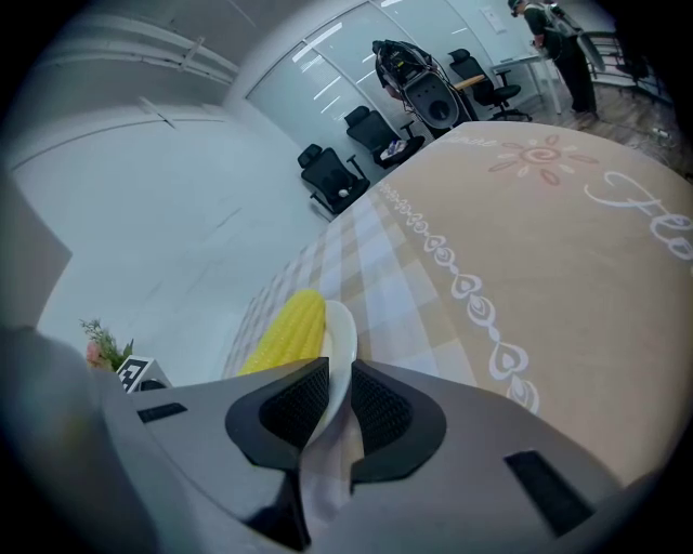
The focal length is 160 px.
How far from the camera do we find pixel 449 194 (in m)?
0.144

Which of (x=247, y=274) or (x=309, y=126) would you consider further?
(x=309, y=126)

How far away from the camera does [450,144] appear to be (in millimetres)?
195

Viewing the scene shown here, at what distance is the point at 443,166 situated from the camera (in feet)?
0.588

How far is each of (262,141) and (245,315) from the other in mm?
2062

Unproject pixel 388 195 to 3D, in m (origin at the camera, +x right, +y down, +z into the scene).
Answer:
(0.069, -0.129, 0.240)

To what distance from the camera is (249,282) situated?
0.669m

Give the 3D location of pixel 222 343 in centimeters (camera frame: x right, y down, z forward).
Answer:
(-42.3, 23.4, 46.3)

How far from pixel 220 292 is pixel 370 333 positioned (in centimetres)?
65.3

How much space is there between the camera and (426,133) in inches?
51.05

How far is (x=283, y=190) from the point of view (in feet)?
4.211

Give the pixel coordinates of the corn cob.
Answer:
(287, 330)

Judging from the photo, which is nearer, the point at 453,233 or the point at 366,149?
the point at 453,233

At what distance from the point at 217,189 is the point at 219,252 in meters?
0.444

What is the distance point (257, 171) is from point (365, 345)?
153.0cm

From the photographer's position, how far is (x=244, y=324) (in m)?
0.410

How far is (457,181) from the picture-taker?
0.145m

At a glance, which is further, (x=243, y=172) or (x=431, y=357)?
(x=243, y=172)
